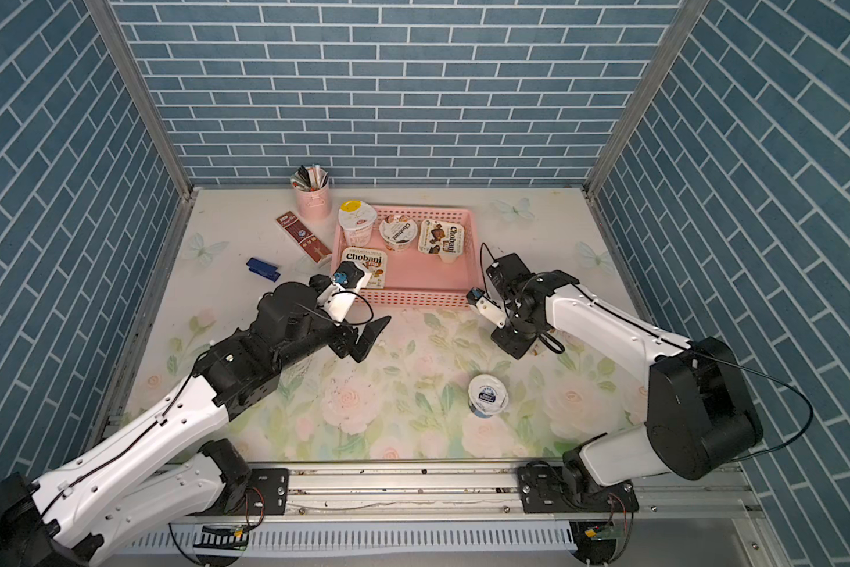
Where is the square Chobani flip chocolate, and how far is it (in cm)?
(436, 235), 106.6 cm
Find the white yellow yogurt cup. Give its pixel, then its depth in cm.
(358, 218), 102.6 cm
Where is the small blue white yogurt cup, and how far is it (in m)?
(488, 395), 0.808 m
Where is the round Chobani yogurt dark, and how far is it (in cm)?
(397, 232), 105.9 cm
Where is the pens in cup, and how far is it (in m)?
(304, 178), 1.115 m
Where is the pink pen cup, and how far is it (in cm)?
(317, 204), 109.6 cm
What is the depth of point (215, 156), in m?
1.186
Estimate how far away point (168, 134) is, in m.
1.117
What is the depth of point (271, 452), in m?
0.799
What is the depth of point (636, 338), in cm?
50.6
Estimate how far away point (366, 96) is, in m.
1.040
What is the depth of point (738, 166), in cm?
77.9
